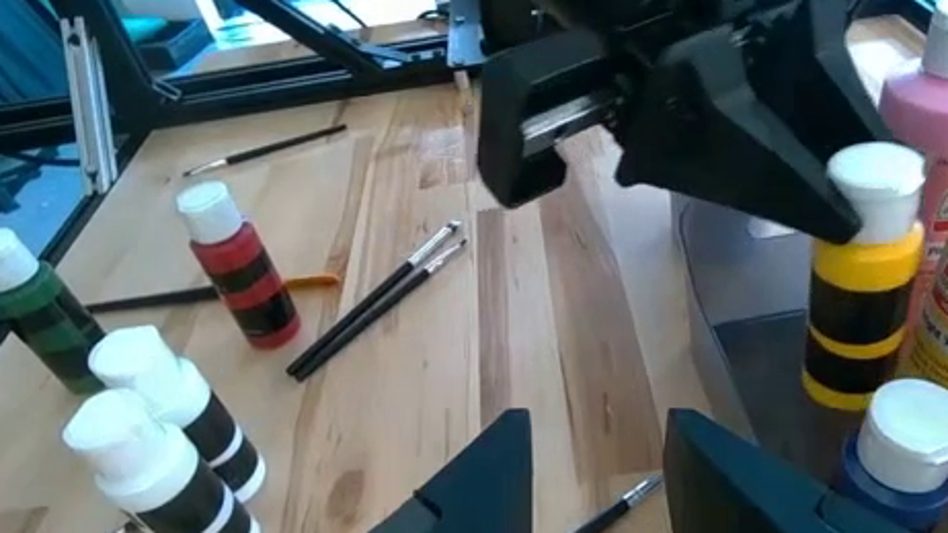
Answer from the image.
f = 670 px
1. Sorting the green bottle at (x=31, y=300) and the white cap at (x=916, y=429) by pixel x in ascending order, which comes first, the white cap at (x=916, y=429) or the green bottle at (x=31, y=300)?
the green bottle
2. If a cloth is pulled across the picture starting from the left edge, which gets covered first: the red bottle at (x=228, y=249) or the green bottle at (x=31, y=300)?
the green bottle
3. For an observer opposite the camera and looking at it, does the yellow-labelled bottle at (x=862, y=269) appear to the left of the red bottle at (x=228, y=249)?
yes
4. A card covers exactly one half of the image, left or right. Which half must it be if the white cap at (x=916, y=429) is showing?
left
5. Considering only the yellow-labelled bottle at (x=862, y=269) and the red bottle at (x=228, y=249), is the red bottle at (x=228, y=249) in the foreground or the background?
the background
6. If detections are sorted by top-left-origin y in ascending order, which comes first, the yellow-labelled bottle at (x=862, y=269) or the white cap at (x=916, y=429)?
the yellow-labelled bottle
